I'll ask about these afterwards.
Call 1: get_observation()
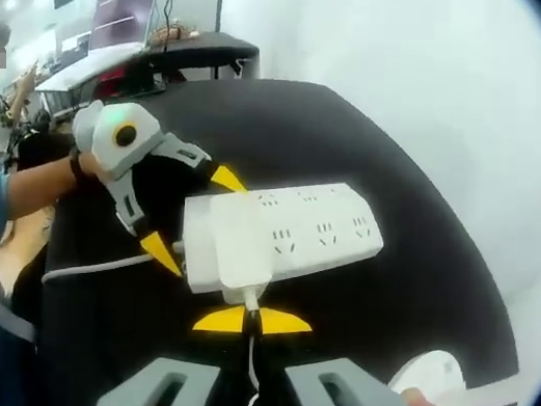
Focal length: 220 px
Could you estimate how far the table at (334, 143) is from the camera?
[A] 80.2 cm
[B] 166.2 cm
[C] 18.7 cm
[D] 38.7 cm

D

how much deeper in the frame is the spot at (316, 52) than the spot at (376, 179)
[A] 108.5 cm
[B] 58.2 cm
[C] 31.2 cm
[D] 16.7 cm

C

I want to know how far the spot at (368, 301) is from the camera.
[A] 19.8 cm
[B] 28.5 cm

A

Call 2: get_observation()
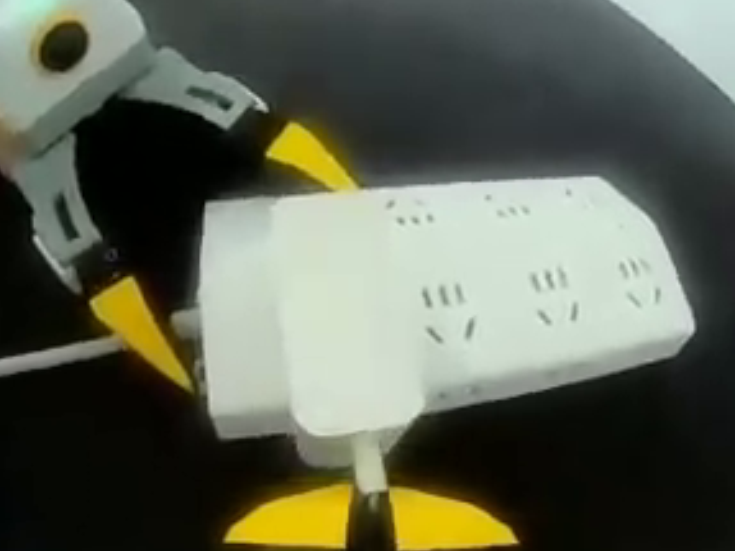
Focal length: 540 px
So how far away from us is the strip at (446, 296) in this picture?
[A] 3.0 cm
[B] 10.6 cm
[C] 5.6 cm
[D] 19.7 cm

D

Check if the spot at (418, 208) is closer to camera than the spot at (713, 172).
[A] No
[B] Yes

B

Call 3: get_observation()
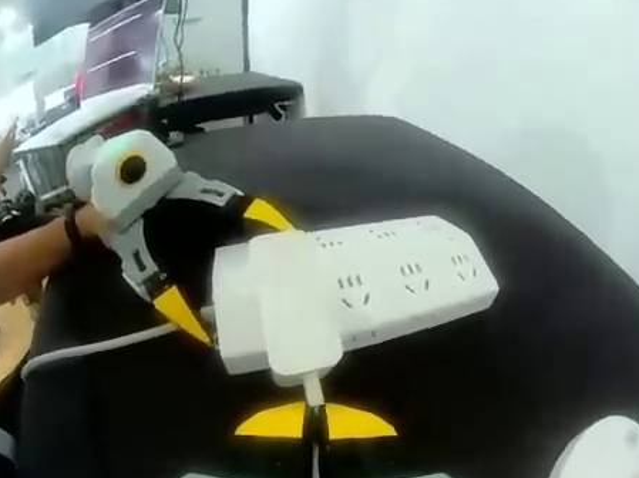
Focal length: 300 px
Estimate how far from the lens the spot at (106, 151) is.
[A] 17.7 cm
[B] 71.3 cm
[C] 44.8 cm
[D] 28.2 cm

A

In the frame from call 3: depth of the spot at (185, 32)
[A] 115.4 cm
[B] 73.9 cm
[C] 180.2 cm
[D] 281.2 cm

C

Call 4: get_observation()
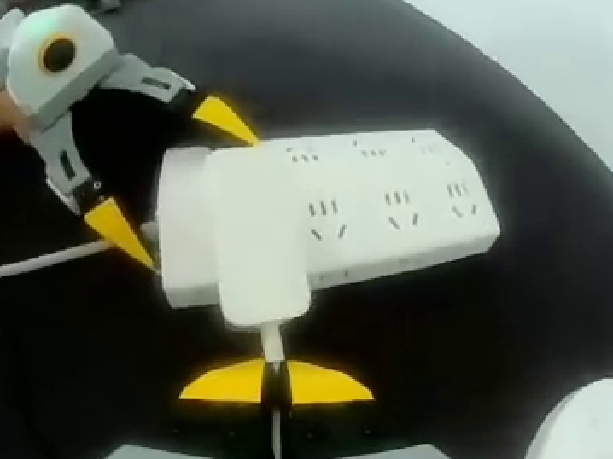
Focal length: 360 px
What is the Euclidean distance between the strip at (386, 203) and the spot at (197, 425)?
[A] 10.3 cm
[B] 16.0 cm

B

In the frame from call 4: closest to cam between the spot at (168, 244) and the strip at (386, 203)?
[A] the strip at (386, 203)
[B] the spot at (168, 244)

B

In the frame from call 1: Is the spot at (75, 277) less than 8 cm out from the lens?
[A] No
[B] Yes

A

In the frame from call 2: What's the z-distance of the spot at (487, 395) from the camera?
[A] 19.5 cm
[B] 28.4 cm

A

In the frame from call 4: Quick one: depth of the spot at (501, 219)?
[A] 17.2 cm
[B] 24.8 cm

B

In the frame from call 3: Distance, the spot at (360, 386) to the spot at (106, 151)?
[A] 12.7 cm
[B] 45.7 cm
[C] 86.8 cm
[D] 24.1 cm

D

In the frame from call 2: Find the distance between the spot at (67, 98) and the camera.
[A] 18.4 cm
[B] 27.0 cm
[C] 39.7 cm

A

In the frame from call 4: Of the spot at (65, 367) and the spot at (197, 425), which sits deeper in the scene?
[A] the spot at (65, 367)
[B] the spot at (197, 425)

A

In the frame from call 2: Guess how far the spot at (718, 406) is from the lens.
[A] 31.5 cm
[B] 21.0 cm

B

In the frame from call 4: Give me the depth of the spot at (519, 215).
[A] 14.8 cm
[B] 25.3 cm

B

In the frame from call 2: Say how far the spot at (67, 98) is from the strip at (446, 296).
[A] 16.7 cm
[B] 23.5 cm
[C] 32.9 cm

A

